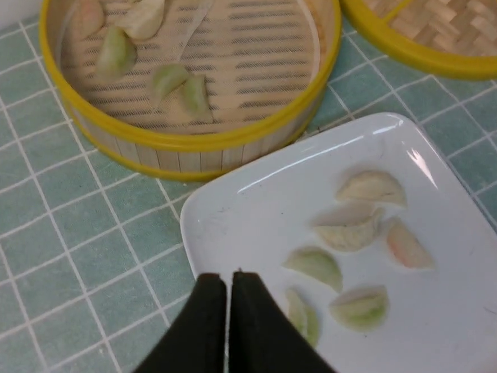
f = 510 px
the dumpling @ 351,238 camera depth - 0.411 metres
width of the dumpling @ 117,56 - 0.031 metres
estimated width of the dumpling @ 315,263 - 0.024 metres
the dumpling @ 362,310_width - 0.032 metres
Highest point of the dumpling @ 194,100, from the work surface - 0.040 metres
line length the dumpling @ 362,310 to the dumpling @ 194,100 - 0.223 metres
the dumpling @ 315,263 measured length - 0.044 metres
